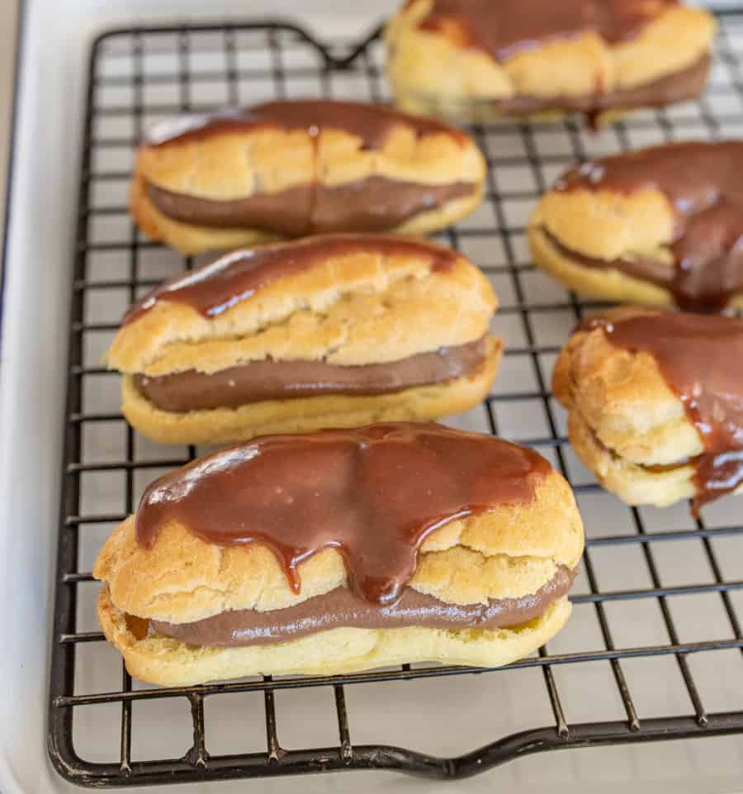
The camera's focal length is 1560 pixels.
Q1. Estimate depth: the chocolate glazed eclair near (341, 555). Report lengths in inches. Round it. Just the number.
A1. 15

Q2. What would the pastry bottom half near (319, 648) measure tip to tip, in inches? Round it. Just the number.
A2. 4

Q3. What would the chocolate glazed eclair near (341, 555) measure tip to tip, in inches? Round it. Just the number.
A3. 5

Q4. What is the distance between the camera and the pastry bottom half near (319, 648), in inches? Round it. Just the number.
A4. 15

